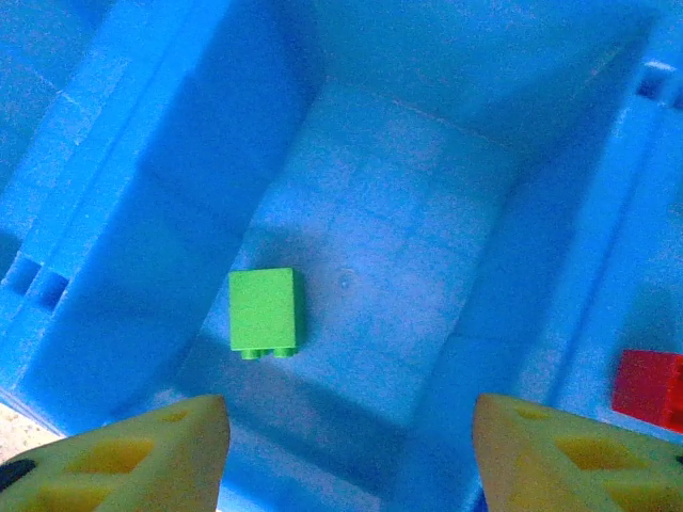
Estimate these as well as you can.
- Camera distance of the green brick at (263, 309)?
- 20.0 cm
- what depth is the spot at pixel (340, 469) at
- 21.6 cm
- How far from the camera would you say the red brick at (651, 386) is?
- 18.6 cm
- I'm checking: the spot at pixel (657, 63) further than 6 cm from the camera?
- yes
